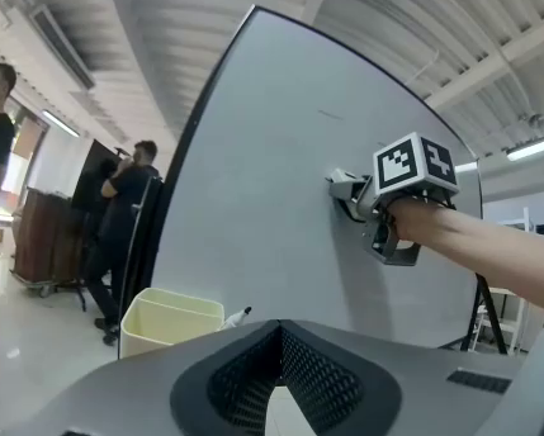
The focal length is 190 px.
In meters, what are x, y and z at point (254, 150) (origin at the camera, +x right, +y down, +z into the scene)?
(-0.033, -0.124, 0.340)

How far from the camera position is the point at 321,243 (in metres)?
0.356

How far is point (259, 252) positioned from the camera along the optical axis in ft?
1.059

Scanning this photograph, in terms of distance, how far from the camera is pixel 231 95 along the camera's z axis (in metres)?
0.339

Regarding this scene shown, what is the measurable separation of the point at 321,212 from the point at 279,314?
0.685 feet

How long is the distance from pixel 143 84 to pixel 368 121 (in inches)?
139.95

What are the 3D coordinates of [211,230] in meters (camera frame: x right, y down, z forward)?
(-0.099, 0.019, 0.306)

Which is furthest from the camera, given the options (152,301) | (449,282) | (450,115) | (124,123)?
(124,123)

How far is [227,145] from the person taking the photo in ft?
1.075

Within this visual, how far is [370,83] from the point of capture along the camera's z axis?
1.498ft

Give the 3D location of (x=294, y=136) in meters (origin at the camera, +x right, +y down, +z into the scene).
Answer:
(0.044, -0.164, 0.365)

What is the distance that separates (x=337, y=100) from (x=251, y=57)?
22.4cm

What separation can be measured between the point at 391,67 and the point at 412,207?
2.270 m

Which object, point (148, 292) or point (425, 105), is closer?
point (148, 292)

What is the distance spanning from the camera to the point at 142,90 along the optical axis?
2.522 m

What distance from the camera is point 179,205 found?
0.296m

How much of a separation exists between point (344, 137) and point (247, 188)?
0.831ft

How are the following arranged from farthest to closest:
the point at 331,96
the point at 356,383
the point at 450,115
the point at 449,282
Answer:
the point at 450,115 > the point at 449,282 > the point at 331,96 > the point at 356,383

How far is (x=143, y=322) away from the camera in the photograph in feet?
0.718

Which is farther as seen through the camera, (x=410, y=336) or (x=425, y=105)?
(x=425, y=105)

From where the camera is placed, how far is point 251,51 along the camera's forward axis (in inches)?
14.23

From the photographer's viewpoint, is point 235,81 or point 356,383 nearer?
point 356,383

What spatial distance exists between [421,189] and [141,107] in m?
4.143
